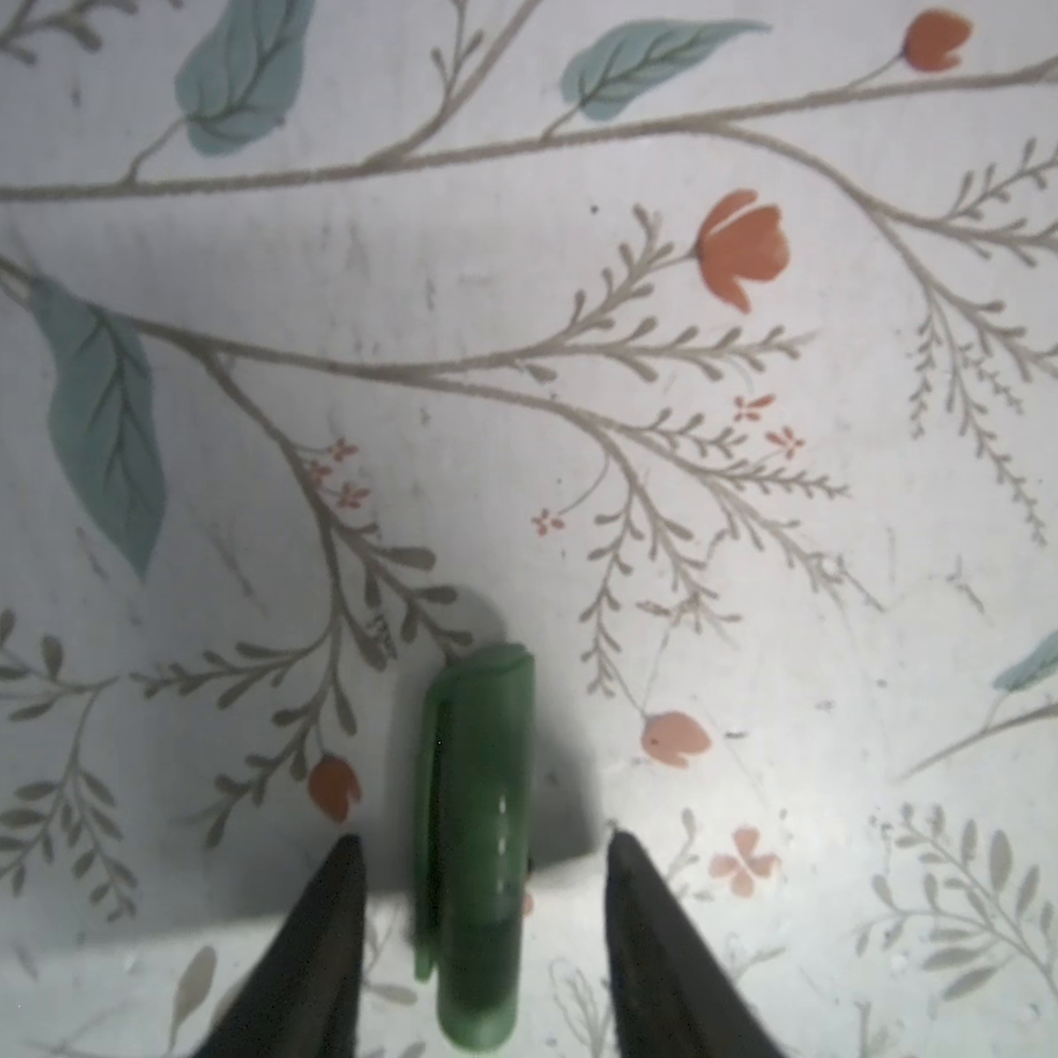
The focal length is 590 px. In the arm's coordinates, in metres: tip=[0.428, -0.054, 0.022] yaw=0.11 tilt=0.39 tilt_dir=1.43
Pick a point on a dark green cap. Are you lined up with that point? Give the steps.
Dark green cap: at (473, 778)
Spot straight below the gripper: (481, 864)
Gap right in the image ≈ -0.002 m
Gap up in the image ≈ 0.017 m
Image right, in the arm's axes = (cos(yaw), sin(yaw)) = (cos(0.11), sin(0.11)) = (0.994, 0.110)
Image up, in the arm's axes = (-sin(yaw), cos(yaw)) = (-0.110, 0.994)
Move = gap right · image right + gap up · image up = -0.002 · (0.994, 0.110) + 0.017 · (-0.110, 0.994) = (-0.004, 0.017) m
Target = tip + move = (0.428, -0.054) + (-0.004, 0.017) = (0.424, -0.037) m
Distance to move = √((-0.004)² + 0.017²) = 0.017 m
Lined up (within 0.02 m)? 0.017 < 0.02, so yes
